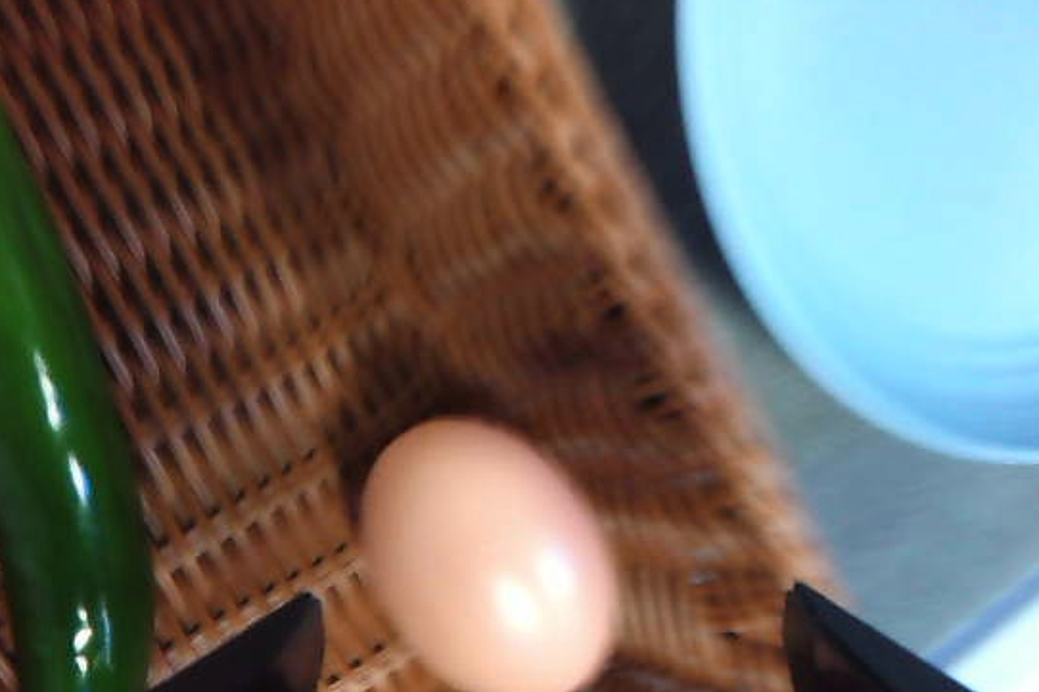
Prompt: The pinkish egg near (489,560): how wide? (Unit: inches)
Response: It measures about 2.4 in.

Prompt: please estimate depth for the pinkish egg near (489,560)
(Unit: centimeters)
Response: Somewhere near 15.9 cm.

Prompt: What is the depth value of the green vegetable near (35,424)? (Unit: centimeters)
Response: Estimated at 14.1 cm.

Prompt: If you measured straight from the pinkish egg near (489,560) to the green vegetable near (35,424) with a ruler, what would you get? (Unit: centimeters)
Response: Approximately 7.8 cm.

